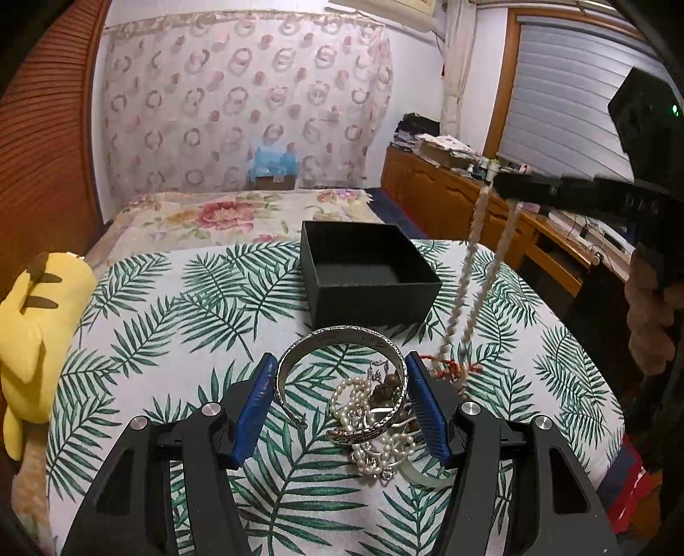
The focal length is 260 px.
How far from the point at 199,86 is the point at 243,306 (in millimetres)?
1973

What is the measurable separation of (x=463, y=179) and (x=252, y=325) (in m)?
1.63

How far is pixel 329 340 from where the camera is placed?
13.9 cm

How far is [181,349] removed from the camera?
0.21m

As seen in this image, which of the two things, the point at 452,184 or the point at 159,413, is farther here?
the point at 452,184

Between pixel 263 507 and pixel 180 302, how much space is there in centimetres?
22.0

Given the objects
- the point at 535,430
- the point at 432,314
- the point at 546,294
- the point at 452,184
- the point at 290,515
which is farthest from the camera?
the point at 452,184

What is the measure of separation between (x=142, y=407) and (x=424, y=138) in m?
2.03

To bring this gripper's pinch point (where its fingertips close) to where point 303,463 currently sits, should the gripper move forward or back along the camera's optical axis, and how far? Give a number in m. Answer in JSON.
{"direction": "forward", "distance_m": 0.025}

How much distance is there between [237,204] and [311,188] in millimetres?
1068

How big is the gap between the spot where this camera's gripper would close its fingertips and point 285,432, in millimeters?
91

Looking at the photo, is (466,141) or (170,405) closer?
(170,405)

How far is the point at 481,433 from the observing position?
6.2cm

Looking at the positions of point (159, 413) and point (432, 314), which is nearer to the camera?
point (159, 413)

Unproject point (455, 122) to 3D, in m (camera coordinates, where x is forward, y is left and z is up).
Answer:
(1.688, -0.931, 1.390)

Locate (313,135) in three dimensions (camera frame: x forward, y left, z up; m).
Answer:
(1.813, 0.223, 1.233)

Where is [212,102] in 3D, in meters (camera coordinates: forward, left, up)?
(1.353, 0.928, 1.350)

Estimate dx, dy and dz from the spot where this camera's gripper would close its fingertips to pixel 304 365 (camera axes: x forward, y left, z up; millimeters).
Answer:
(91, 32, -29)

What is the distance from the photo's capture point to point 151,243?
2.527 feet

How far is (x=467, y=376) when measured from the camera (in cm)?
23.5

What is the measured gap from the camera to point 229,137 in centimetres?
158.4

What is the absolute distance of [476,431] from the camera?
0.06 m

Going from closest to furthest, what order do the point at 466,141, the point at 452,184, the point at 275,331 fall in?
the point at 275,331, the point at 452,184, the point at 466,141

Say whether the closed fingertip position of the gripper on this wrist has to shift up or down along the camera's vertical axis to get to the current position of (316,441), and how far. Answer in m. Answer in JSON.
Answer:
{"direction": "down", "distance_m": 0.075}

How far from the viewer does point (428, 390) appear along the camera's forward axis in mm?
88

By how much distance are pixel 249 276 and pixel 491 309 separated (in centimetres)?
32.4

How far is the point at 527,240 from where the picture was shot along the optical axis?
42.77 inches
